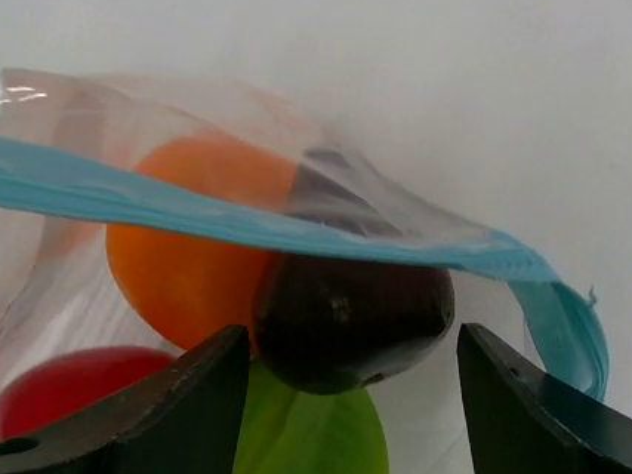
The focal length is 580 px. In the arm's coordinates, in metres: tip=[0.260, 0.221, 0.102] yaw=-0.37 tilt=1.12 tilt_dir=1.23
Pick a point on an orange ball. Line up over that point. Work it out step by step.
Orange ball: at (191, 286)
Going straight down, the gripper lands at: (352, 337)
Error right in the picture ~ -0.050 m
Error up in the picture ~ 0.018 m
Picture right, in the arm's axes = (cos(yaw), sin(yaw)) = (cos(-0.37), sin(-0.37)) = (0.932, -0.362)
Picture up, in the arm's axes = (-sin(yaw), cos(yaw)) = (0.362, 0.932)
Move = error right * picture right + error up * picture up = -0.050 * (0.932, -0.362) + 0.018 * (0.362, 0.932) = (-0.040, 0.035) m
Goal = tip + move = (0.260, 0.221) + (-0.040, 0.035) = (0.220, 0.256) m
Distance to move = sqrt((-0.040)**2 + 0.035**2) = 0.053 m
Already lined up (within 0.02 m)? 0.053 >= 0.02, so no
